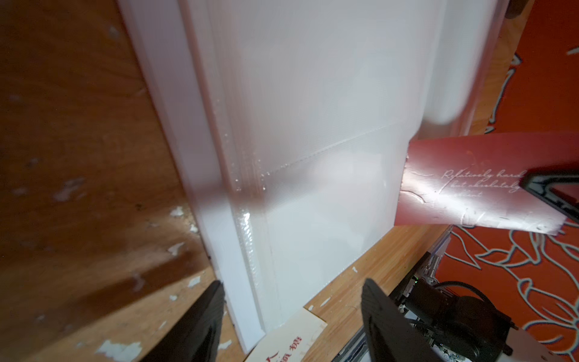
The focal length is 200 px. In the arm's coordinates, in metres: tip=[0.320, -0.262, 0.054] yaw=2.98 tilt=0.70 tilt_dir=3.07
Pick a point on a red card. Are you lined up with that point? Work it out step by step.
Red card: at (463, 174)
Going straight down, the gripper lands at: (258, 252)
Gap right in the image ≈ 0.182 m
Gap up in the image ≈ 0.011 m
Image right, in the arm's axes = (cos(yaw), sin(yaw)) = (cos(2.98), sin(2.98)) = (-0.987, 0.161)
Image up, in the arm's axes = (-sin(yaw), cos(yaw)) = (-0.161, -0.987)
Move = gap right * image right + gap up * image up = 0.182 * (-0.987, 0.161) + 0.011 * (-0.161, -0.987) = (-0.181, 0.018) m
Goal = tip + move = (0.320, -0.262) + (-0.181, 0.018) = (0.139, -0.244) m
Distance to move = sqrt((-0.181)^2 + 0.018^2) = 0.182 m
Lined up (within 0.02 m)? 0.182 >= 0.02, so no
